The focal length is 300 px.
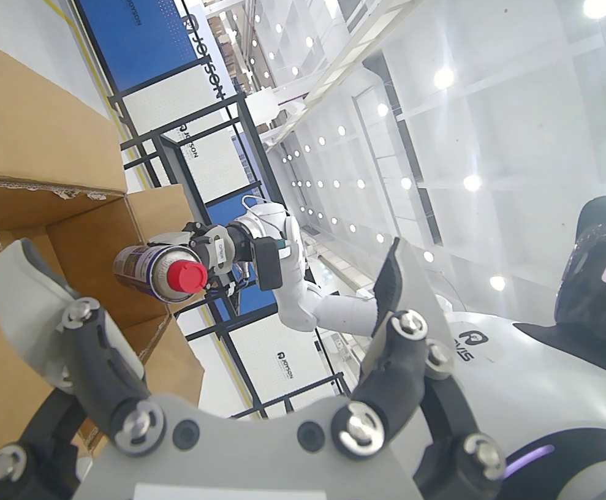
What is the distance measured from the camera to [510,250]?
15.391 ft

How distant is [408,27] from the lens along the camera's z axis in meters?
4.318

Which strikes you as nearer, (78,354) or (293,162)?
(78,354)

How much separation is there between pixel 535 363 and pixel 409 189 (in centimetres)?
550.7

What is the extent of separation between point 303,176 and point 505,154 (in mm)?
3907

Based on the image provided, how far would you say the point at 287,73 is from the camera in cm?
613.2

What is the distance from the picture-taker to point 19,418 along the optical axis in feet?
0.496

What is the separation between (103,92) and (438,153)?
4759mm

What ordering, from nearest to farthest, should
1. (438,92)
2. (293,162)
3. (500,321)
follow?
(500,321) < (438,92) < (293,162)

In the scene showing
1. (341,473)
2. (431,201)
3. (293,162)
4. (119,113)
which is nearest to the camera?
(341,473)

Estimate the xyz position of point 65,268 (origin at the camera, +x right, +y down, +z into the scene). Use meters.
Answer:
(-0.413, 0.035, 0.450)

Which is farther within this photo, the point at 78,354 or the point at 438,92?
the point at 438,92

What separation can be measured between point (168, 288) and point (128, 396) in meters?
0.240

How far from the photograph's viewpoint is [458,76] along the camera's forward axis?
4.177 metres

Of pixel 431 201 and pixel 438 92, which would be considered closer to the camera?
pixel 438 92

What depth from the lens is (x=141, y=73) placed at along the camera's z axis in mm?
2604

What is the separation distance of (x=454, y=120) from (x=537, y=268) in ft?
7.820

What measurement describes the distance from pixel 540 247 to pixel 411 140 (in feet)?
7.903

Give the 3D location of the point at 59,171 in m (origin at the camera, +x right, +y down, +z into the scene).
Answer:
(-0.265, -0.085, 0.272)

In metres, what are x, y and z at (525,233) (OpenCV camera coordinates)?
(3.063, -0.241, 4.474)

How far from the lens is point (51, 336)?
0.237 feet

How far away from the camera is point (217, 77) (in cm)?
286.6

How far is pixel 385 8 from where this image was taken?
13.048 feet
